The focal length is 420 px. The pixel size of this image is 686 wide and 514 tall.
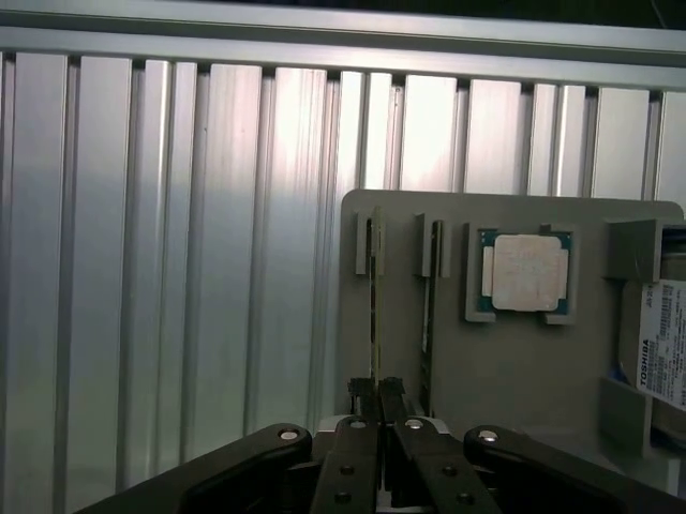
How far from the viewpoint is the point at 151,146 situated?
10.13 inches

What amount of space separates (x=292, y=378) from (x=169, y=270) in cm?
10.1

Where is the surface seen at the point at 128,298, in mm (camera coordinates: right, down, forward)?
(-132, 22, 260)

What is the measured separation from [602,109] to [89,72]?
1.040ft

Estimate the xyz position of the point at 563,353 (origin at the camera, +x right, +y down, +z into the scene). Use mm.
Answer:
(134, 55, 253)

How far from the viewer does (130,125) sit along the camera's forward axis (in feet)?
0.853

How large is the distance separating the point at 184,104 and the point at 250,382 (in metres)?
0.176

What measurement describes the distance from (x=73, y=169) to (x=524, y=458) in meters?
0.287

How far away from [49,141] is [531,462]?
0.989 feet

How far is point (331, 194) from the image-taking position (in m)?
0.260

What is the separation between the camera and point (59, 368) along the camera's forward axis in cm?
26.1

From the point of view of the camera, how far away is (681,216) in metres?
0.253

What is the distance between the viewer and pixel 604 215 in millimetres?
253

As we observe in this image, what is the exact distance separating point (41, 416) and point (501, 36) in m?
0.369

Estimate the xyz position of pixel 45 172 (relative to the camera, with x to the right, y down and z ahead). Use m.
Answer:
(-0.183, -0.055, 0.258)

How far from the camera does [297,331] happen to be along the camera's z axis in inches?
10.23

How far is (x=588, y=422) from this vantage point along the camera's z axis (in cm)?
25.4

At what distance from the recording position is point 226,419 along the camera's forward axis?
261 mm
